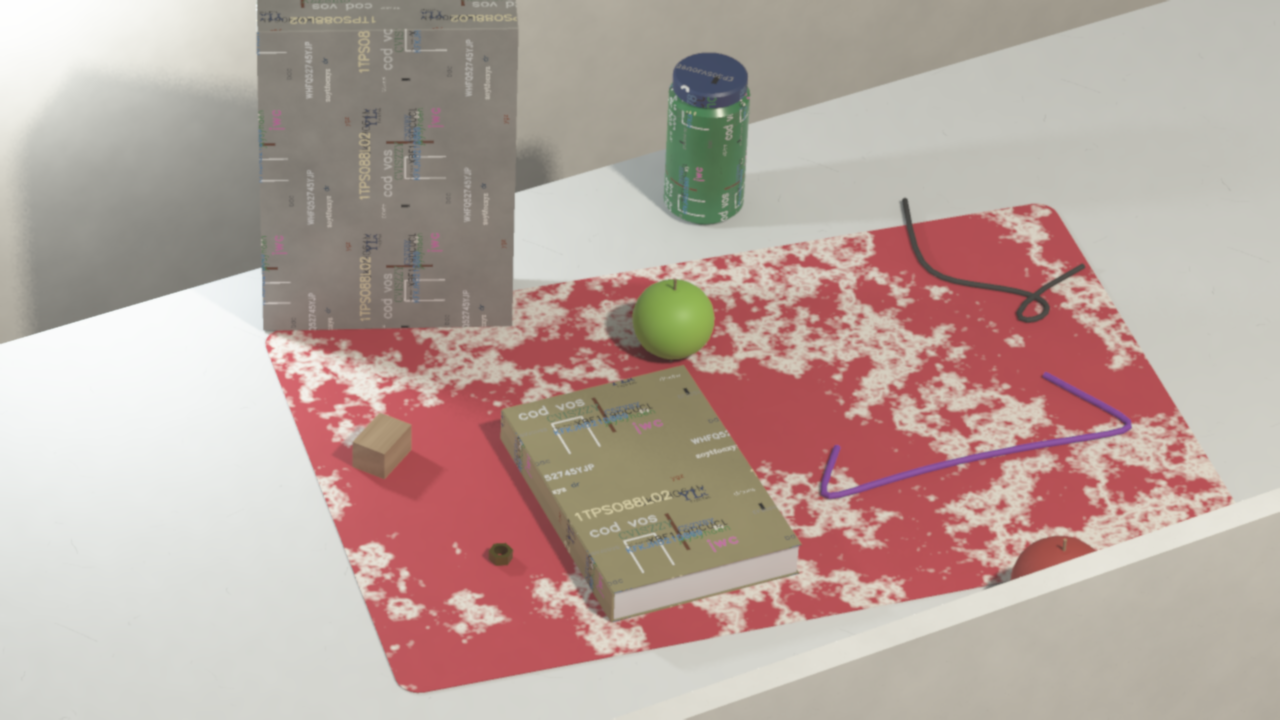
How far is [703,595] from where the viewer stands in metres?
3.418

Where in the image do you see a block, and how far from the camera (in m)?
(381,445), 3.500 m

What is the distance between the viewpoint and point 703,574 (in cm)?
340.5

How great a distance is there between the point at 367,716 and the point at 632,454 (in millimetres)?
321

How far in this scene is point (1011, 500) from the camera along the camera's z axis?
3515 millimetres

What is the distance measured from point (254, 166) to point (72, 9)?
259 mm

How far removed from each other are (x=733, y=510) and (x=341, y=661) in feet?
1.048

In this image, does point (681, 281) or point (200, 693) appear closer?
point (200, 693)

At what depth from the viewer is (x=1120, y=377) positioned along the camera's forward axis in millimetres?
3632

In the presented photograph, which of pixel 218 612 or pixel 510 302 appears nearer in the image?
pixel 218 612

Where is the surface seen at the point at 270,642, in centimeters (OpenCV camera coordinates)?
(-26.9, 20.5, 336.8)

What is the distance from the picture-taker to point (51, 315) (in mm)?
3874

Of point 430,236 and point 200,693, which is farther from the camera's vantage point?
point 430,236

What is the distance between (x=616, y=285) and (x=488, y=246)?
14.2 cm

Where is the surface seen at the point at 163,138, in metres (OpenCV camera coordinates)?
(-0.393, -0.183, 3.819)

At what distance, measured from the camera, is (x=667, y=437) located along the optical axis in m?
3.512

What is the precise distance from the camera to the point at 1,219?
12.424 ft

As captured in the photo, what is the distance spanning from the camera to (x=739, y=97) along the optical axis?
369.4cm
